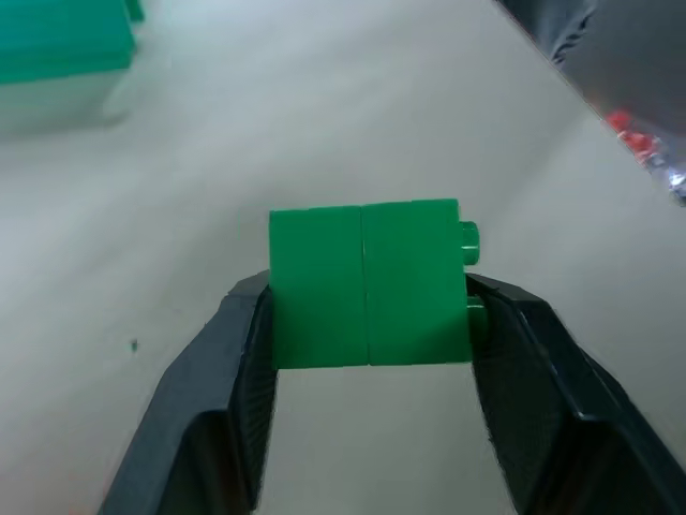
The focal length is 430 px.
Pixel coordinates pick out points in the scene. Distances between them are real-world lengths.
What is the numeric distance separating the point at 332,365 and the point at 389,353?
0.038 ft

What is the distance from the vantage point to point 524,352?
0.069 meters

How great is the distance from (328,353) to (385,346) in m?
0.011

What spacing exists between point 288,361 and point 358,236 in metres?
0.028

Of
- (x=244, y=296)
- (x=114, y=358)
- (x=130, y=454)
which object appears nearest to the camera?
(x=130, y=454)

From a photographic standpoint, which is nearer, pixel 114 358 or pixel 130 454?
pixel 130 454

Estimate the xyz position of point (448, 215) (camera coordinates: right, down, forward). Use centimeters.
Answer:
(2.2, -0.9, 8.7)

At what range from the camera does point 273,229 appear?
0.088 meters

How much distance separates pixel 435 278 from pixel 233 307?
0.040 metres

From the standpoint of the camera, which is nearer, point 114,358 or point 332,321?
point 332,321

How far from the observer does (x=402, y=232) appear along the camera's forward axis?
0.087 meters

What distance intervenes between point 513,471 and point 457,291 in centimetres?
3.3

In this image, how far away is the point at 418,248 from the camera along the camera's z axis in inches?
3.37

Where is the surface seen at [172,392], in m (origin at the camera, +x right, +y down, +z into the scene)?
(-0.025, 0.019, 0.061)

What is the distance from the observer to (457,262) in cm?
8.4

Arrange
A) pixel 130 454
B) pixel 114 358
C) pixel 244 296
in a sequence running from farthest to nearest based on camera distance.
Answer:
1. pixel 114 358
2. pixel 244 296
3. pixel 130 454

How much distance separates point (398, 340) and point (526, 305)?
0.025 metres

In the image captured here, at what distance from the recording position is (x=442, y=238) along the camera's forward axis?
0.086 m

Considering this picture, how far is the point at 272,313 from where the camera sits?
0.085m

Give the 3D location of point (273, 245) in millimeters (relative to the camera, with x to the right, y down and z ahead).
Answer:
(-14, -3, 87)

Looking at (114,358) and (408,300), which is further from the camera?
(114,358)

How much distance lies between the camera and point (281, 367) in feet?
0.273

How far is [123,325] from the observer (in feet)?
0.499
